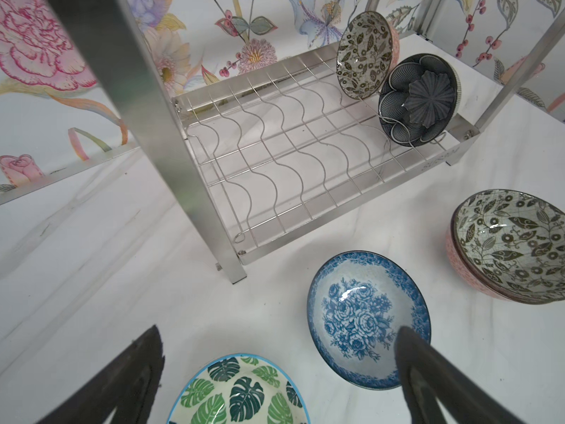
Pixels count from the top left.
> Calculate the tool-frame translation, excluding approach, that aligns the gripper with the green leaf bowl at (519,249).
right by 28.9 centimeters / down by 8.2 centimeters
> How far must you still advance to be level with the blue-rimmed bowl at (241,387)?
7.9 centimeters
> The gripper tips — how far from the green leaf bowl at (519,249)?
34.3 centimeters
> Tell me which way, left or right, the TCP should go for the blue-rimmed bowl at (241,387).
left
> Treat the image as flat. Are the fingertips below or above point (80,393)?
above
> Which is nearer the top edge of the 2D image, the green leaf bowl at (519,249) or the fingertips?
the green leaf bowl at (519,249)
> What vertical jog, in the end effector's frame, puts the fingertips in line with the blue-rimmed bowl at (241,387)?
down by 17.7 centimeters
